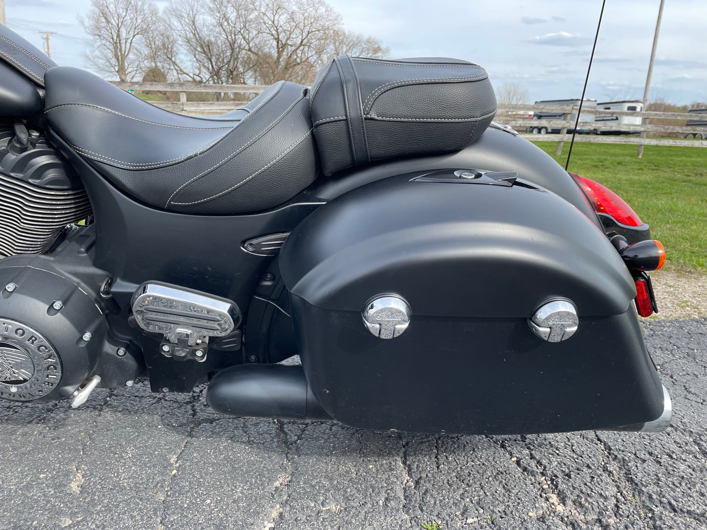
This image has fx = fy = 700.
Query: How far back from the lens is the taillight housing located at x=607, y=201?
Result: approx. 1.32 m
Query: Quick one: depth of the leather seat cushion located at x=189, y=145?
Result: approx. 1.16 m
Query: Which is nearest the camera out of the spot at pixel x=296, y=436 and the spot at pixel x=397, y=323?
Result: the spot at pixel x=397, y=323
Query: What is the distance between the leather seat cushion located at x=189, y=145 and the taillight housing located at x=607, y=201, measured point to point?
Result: approx. 0.77 m
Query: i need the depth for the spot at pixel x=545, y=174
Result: approx. 1.21 m
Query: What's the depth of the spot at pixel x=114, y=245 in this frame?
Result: approx. 1.20 m
